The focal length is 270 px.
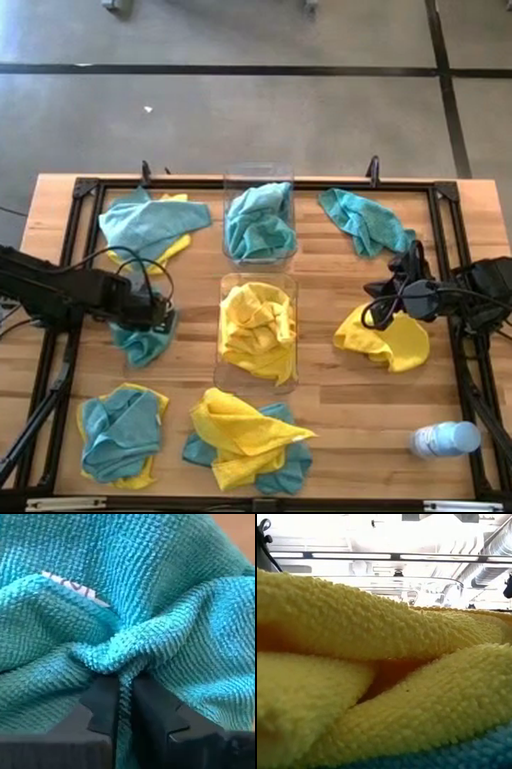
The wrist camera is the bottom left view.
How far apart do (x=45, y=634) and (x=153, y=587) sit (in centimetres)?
4.2

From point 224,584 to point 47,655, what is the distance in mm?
68

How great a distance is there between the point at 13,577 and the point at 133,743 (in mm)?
70

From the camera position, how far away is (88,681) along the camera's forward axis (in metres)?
0.095

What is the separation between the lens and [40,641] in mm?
93

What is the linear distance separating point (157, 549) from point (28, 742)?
0.075 m

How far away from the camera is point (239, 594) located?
9.6 cm

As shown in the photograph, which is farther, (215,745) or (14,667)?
(14,667)

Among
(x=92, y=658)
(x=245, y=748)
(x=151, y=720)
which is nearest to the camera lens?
(x=245, y=748)

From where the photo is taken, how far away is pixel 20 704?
0.297 ft

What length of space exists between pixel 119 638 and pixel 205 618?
0.107 feet

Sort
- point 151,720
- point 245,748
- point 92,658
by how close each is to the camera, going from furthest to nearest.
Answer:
point 92,658
point 151,720
point 245,748

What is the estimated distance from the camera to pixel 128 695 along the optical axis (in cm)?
9.0

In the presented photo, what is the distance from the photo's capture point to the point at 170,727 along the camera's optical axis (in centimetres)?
6.3

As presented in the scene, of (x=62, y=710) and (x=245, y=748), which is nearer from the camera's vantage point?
(x=245, y=748)

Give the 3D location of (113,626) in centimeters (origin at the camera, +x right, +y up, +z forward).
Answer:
(-0.5, 0.6, 9.9)

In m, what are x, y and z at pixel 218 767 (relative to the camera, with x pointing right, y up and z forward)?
(0.014, -0.019, 0.042)

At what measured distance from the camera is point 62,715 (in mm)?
95

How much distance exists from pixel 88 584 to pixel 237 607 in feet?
0.174

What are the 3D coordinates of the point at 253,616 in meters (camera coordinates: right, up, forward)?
(0.044, 0.009, 0.099)

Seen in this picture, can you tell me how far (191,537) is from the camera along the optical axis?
92 millimetres

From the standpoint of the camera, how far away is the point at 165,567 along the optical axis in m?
0.092

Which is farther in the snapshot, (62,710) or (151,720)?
(62,710)
